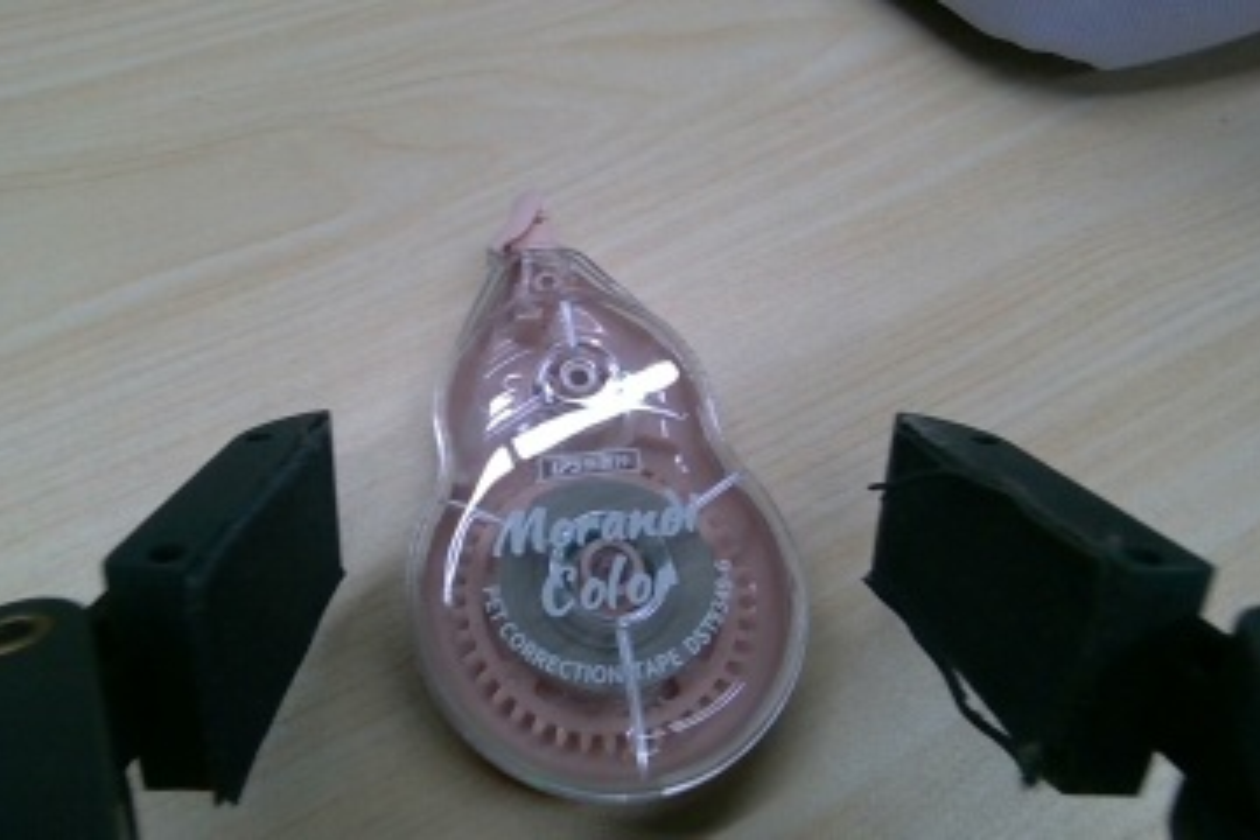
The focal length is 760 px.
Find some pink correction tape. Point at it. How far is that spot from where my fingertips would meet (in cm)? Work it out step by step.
Where the fingertips would meet: pixel (611, 470), depth ≈ 11.4 cm
Pink correction tape: pixel (610, 610), depth ≈ 9.6 cm
Forward = object depth - fingertip depth = 9.6 - 11.4 = -1.8 cm
Right of the fingertips ≈ -0.1 cm
Down from the fingertips ≈ 1.7 cm
Distance = √(forward² + right² + down²) = √((-1.8)² + (-0.1)² + 1.7²) = 2.5 cm
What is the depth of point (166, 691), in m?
0.06
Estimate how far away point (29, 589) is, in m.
0.11
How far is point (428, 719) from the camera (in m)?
0.10
